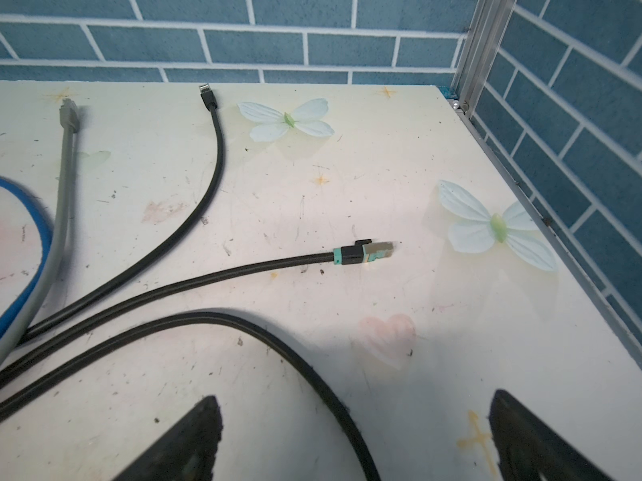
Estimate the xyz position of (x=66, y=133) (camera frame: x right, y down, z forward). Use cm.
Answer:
(-23.4, -9.3, 28.6)

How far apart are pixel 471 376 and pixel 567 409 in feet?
0.181

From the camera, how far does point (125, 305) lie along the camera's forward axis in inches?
6.97

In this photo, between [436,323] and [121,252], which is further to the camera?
[121,252]

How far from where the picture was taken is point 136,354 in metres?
0.164

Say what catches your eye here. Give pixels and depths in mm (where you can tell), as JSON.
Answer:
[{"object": "black cable", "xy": [326, 383]}, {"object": "teal-booted plug", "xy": [366, 253], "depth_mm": 191}]

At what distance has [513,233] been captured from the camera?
214 mm

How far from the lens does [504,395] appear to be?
74mm

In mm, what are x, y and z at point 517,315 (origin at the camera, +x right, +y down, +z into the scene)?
(135, 48, 169)

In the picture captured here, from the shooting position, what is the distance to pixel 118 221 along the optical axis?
8.93 inches

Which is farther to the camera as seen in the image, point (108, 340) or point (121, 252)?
point (121, 252)

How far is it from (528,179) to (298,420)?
0.358m

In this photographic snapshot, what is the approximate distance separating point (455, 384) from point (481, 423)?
0.084m

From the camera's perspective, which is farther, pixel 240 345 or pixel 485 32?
pixel 485 32

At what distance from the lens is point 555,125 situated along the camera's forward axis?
0.270 meters

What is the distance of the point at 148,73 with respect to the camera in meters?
0.395

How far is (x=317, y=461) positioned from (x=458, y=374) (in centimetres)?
8.9

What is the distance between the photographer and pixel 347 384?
0.486 feet
